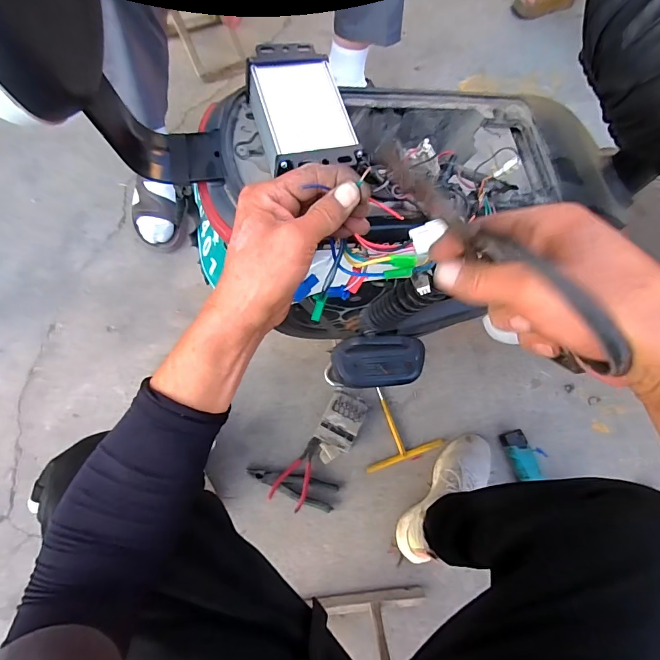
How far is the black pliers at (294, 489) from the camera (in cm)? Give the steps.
Edge pixels: (247, 470), (333, 505)
True span parallel to the image plane ≈ 18.9 cm
Apparent span = √((333 − 247)² + (505 − 470)²) = 93 px
Focal length ≈ 400 px
Distance = focal length × true span / apparent span = 400 × 18.9 / 93 = 81.3 cm
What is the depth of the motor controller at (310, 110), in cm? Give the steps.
Edge pixels: (279, 44), (316, 162)
True span parallel to the image plane ≈ 10.4 cm
Apparent span = √((316 − 279)² + (162 − 44)²) = 124 px
Distance = focal length × true span / apparent span = 400 × 10.4 / 124 = 33.5 cm
